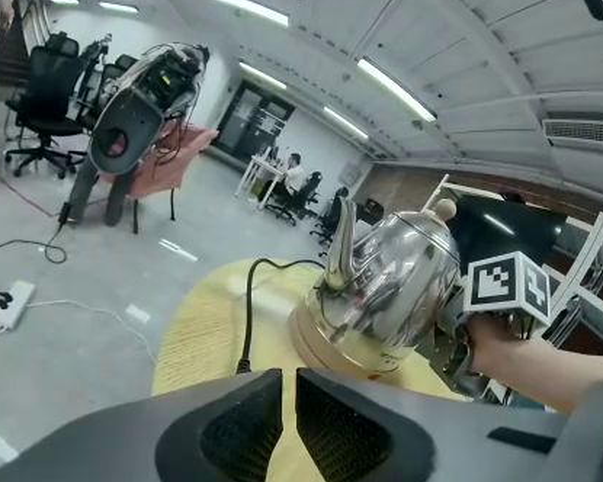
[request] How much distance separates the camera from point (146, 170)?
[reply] roughly 1.24m
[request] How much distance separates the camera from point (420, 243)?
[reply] roughly 0.22m
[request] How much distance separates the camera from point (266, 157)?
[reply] roughly 4.56m
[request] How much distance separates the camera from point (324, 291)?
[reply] roughly 0.25m
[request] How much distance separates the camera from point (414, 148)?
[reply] roughly 4.79m
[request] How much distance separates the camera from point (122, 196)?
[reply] roughly 1.22m
